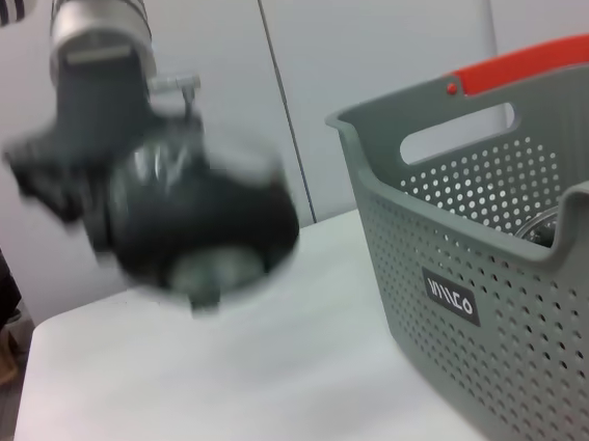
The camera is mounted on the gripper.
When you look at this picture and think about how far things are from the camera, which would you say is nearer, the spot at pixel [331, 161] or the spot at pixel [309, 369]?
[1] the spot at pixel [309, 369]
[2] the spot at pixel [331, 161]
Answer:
[1] the spot at pixel [309, 369]
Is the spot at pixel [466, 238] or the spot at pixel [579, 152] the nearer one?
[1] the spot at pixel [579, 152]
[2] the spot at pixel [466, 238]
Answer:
[2] the spot at pixel [466, 238]
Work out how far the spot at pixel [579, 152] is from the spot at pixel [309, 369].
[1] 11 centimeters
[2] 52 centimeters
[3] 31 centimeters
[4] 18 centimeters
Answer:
[3] 31 centimeters
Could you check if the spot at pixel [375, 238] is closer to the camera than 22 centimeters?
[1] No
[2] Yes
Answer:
[1] No
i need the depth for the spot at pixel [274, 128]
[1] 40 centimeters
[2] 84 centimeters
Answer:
[2] 84 centimeters
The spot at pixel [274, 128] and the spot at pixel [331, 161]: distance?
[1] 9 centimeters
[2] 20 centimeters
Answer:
[1] 9 centimeters
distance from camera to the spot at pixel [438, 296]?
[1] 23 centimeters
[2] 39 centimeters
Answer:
[2] 39 centimeters
